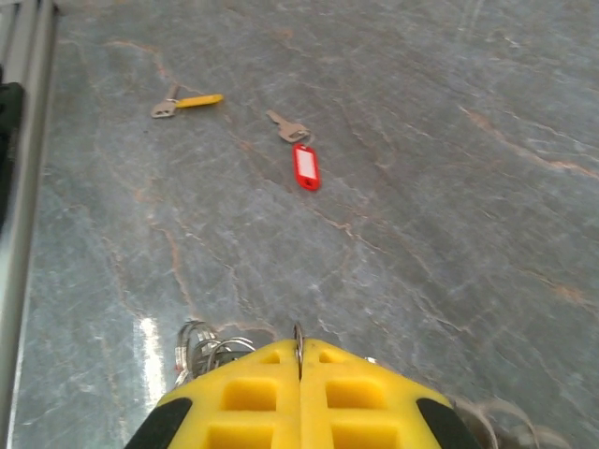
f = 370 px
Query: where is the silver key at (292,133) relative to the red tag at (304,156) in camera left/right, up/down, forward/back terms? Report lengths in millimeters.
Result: 11 millimeters to the left, 25 millimeters up, 23 millimeters forward
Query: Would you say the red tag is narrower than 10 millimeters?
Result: no
